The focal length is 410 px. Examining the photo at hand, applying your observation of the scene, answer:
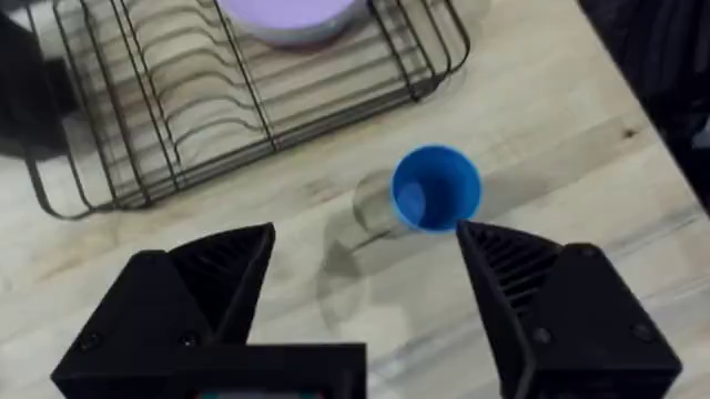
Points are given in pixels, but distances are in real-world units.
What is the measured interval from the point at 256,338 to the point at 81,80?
34.9cm

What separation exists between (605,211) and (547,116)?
0.389ft

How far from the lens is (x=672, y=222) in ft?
1.416

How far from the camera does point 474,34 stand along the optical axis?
468mm

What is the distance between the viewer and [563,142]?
0.446 meters

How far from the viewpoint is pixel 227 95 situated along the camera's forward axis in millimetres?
455

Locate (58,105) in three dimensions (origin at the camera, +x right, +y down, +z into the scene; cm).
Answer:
(-30.5, -8.9, 41.0)

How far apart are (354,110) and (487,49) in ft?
0.556

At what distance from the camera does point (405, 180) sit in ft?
1.368

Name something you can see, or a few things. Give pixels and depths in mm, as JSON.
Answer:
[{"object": "rack", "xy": [222, 100], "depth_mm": 455}]

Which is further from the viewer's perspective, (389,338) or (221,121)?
(221,121)

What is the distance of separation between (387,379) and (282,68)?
13.92 inches

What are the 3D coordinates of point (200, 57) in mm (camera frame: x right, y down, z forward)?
(-182, -157, 463)

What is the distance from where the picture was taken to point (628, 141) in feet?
1.463

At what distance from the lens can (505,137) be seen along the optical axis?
1.467 feet

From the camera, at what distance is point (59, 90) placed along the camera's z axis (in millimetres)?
417
